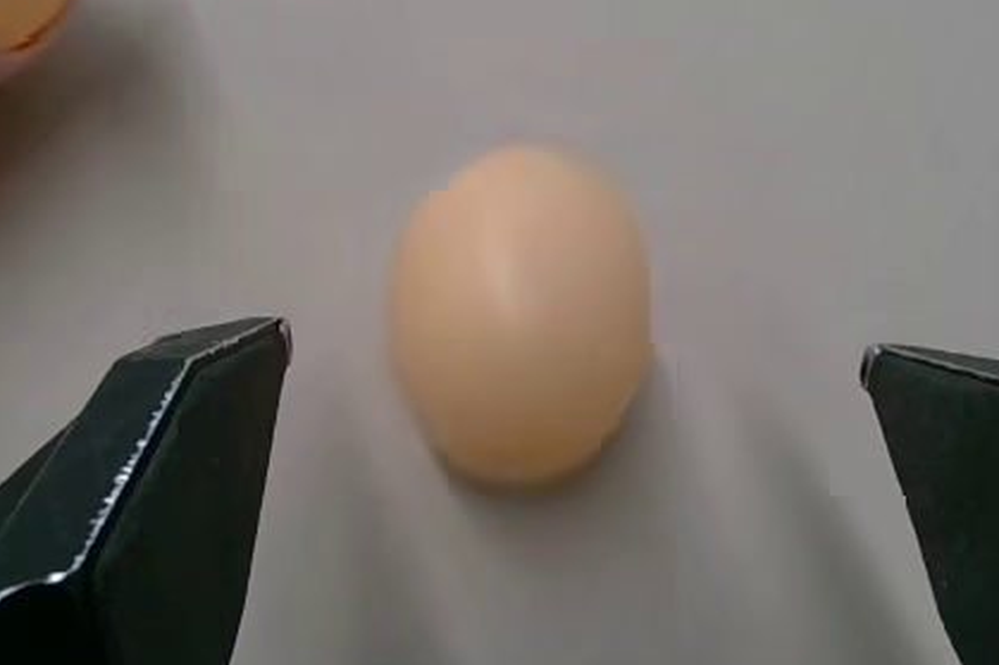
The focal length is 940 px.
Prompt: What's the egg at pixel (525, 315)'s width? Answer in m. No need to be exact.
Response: About 0.04 m.

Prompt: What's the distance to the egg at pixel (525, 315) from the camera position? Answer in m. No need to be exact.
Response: About 0.13 m.

